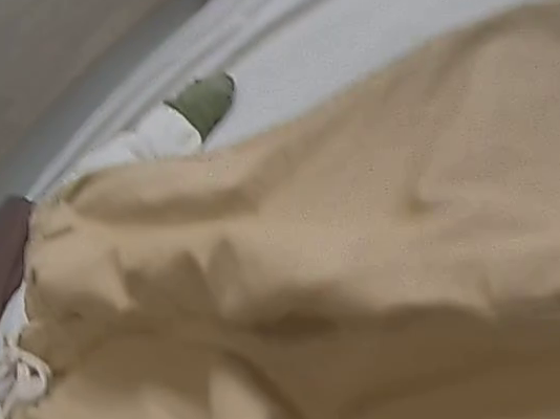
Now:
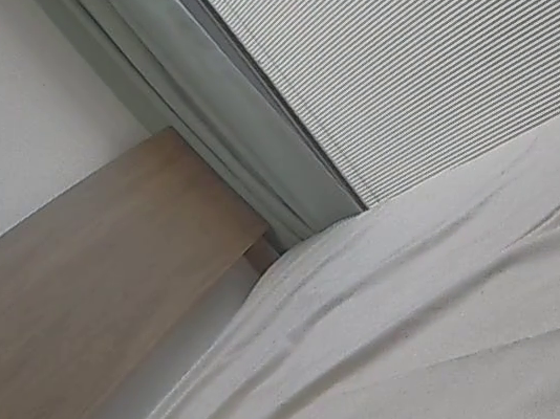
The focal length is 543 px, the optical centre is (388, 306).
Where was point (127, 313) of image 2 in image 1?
[78, 18]
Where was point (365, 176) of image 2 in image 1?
out of view
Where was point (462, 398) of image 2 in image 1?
out of view
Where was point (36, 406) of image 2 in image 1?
out of view
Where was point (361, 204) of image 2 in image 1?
out of view
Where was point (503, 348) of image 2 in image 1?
out of view
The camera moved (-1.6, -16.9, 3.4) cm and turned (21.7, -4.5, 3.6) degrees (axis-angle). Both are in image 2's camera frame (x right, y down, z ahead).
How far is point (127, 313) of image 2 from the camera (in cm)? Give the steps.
Match in image 1: (78, 18)
Lens distortion: too large to triangulate
Estimated depth ≈ 110.9 cm
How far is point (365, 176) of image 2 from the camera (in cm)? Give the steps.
Match in image 1: out of view, so can't triangulate
Estimated depth ≈ 136.1 cm
